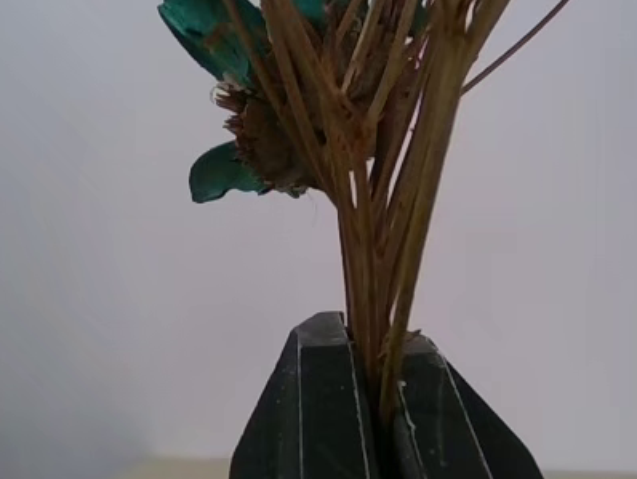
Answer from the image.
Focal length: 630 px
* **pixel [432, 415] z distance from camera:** 67 millimetres.
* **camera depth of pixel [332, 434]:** 63 millimetres.
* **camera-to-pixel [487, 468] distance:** 62 millimetres.
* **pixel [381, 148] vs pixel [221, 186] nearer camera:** Pixel [381, 148].
